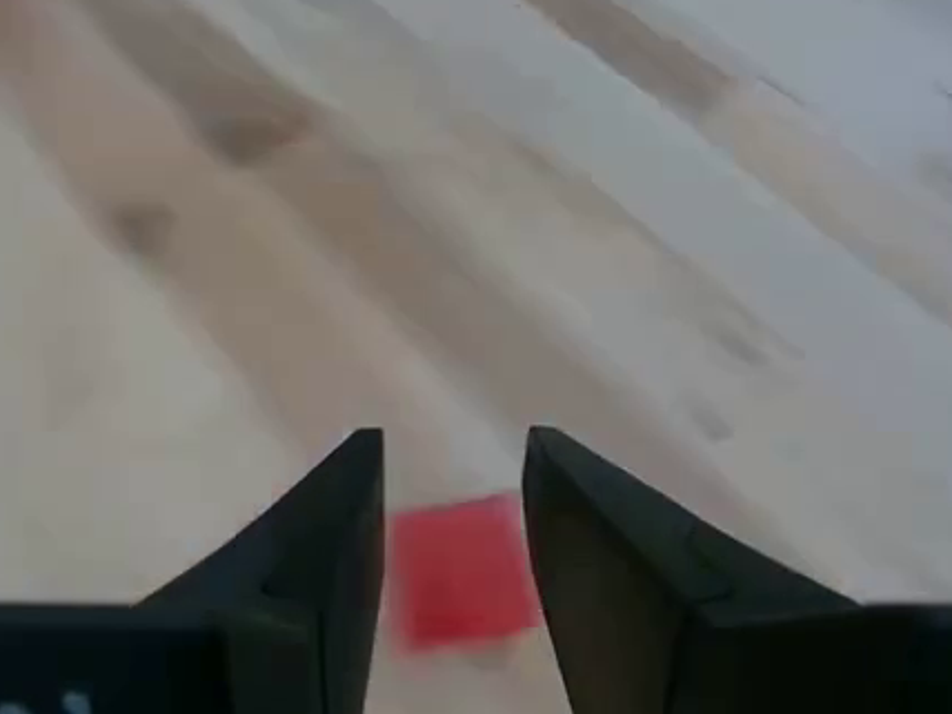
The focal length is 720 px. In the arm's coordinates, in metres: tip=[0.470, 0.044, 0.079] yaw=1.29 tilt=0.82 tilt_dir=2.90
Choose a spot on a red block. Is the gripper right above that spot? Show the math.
Red block: at (459, 568)
Going straight down, the gripper lands at: (442, 552)
Offset right in the image ~ 0.004 m
Offset up in the image ~ -0.004 m
Image right, in the arm's axes = (cos(yaw), sin(yaw)) = (cos(1.29), sin(1.29)) = (0.277, 0.961)
Image up, in the arm's axes = (-sin(yaw), cos(yaw)) = (-0.961, 0.277)
Move = offset right * image right + offset up * image up = 0.004 * (0.277, 0.961) + (-0.004) * (-0.961, 0.277) = (0.005, 0.003) m
Target = tip + move = (0.470, 0.044) + (0.005, 0.003) = (0.475, 0.047) m
Length of the move = sqrt(0.005**2 + 0.003**2) = 0.006 m
Lined up (within 0.02 m)? 0.006 < 0.02, so yes
